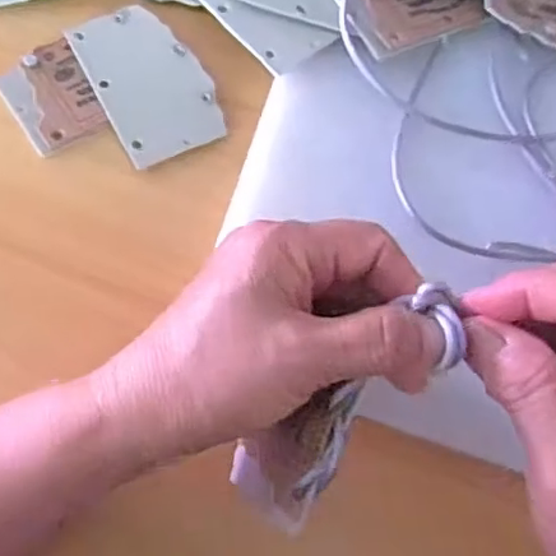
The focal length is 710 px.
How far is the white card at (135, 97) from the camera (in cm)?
36.1
